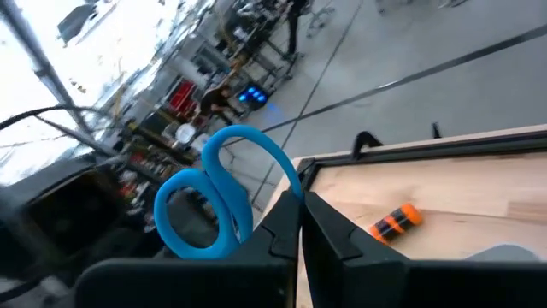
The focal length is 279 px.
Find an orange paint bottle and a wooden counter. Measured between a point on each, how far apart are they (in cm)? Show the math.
Orange paint bottle: pixel (395, 222), depth ≈ 42.9 cm
Wooden counter: pixel (461, 184), depth ≈ 41.1 cm
Gap in the image plane ≈ 11.1 cm
Depth gap = 42.9 - 41.1 = 1.8 cm
Total distance = sqrt(gap in the image plane^2 + depth gap^2) = sqrt(11.1^2 + 1.8^2) = 11.2 cm
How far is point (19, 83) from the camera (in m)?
2.919
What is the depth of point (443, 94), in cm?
180.9
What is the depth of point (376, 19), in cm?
344.4
